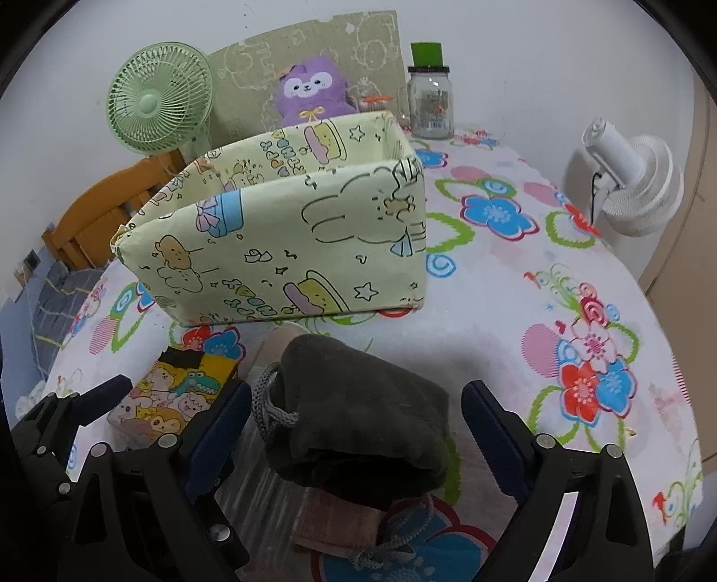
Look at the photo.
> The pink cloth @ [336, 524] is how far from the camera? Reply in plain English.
I'd estimate 9.6 centimetres.
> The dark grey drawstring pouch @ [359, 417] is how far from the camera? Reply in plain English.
I'd estimate 8.9 centimetres.
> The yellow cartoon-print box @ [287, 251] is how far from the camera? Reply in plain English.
I'd estimate 13.7 centimetres.
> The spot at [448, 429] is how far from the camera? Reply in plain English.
I'd estimate 12.4 centimetres.
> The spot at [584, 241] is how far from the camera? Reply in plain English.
I'd estimate 19.7 centimetres.
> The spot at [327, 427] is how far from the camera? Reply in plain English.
I'd estimate 8.7 centimetres.
